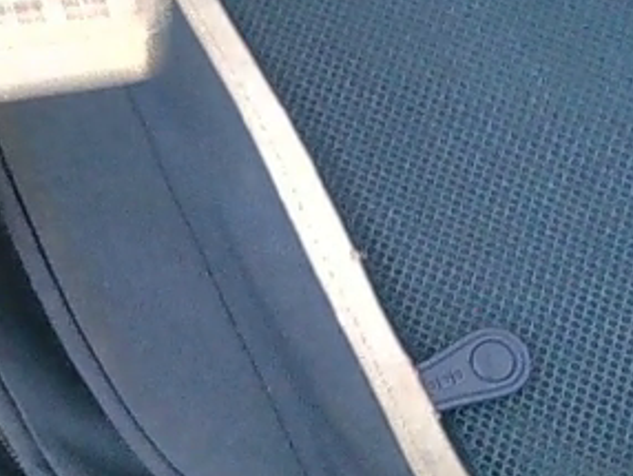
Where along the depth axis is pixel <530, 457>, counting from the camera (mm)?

Approximately 154 millimetres

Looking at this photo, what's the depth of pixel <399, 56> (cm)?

Approximately 18.2 centimetres

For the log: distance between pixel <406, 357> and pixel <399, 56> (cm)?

Approximately 6.3 centimetres

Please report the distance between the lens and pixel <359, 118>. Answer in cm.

Approximately 17.7 centimetres

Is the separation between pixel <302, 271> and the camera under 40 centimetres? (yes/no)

Yes

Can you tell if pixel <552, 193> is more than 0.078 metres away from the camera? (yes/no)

Yes

